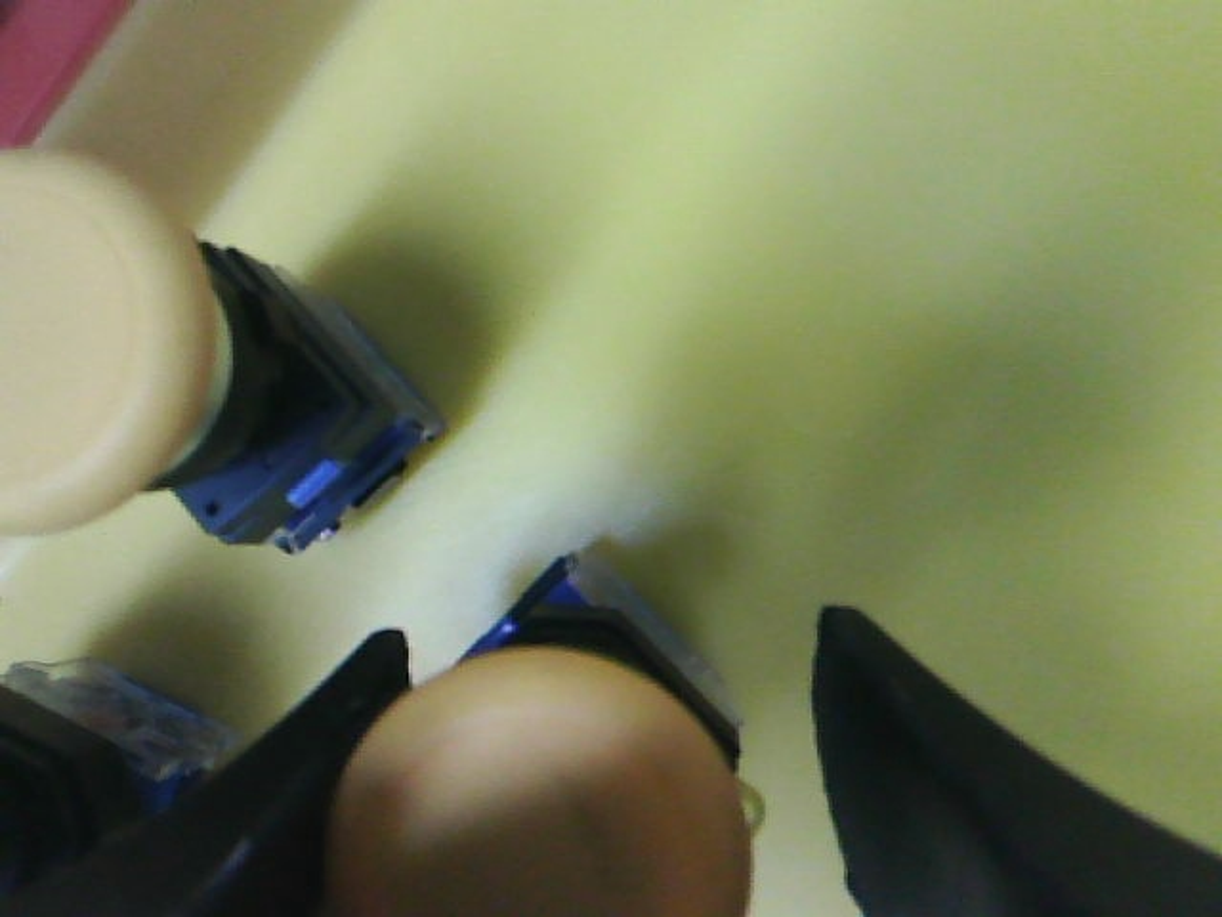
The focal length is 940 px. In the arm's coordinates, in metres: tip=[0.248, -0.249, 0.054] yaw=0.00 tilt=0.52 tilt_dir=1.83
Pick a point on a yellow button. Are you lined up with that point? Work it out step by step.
Yellow button: at (545, 784)
Where the gripper would land: (629, 694)
Offset right in the image ≈ -0.001 m
Offset up in the image ≈ -0.002 m
Image right, in the arm's axes = (cos(yaw), sin(yaw)) = (cos(0.00), sin(0.00)) = (1.000, 0.000)
Image up, in the arm's axes = (-sin(yaw), cos(yaw)) = (0.000, 1.000)
Move = offset right · image right + offset up · image up = -0.001 · (1.000, 0.000) + (-0.002) · (0.000, 1.000) = (-0.001, -0.002) m
Goal = tip + move = (0.248, -0.249) + (-0.001, -0.002) = (0.247, -0.251) m
Length of the move = √((-0.001)² + (-0.002)²) = 0.002 m
Lined up (within 0.02 m)? 0.002 < 0.02, so yes
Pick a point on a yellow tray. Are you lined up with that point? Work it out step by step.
Yellow tray: at (917, 287)
Where the gripper would land: (629, 694)
Offset right in the image ≈ 0.045 m
Offset up in the image ≈ 0.061 m
Image right, in the arm's axes = (cos(yaw), sin(yaw)) = (cos(0.00), sin(0.00)) = (1.000, 0.000)
Image up, in the arm's axes = (-sin(yaw), cos(yaw)) = (0.000, 1.000)
Move = offset right · image right + offset up · image up = 0.045 · (1.000, 0.000) + 0.061 · (0.000, 1.000) = (0.045, 0.061) m
Goal = tip + move = (0.248, -0.249) + (0.045, 0.061) = (0.293, -0.188) m
Length of the move = √(0.045² + 0.061²) = 0.076 m
Lined up (within 0.02 m)? 0.076 ≥ 0.02, so no
